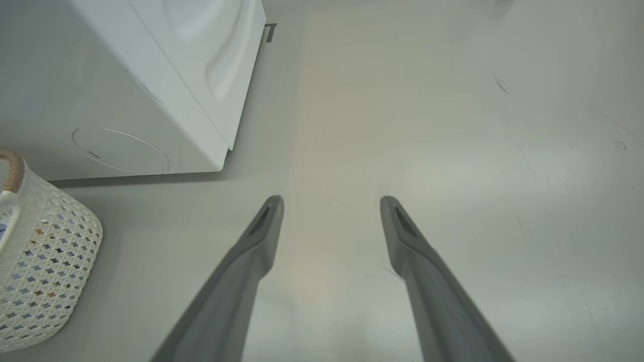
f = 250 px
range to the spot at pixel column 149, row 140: 31 cm
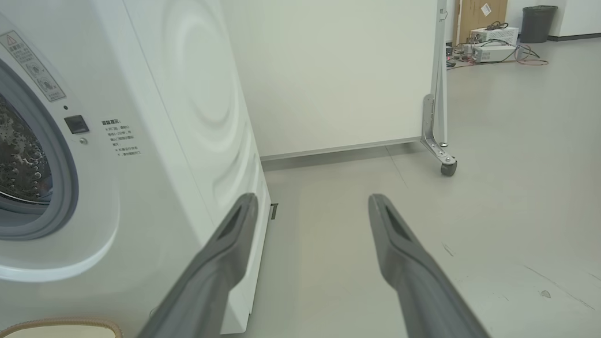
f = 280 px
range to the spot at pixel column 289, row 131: 117 cm
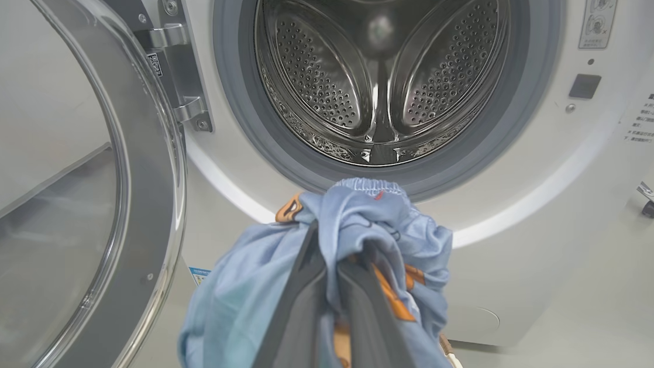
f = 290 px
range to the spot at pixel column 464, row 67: 60 cm
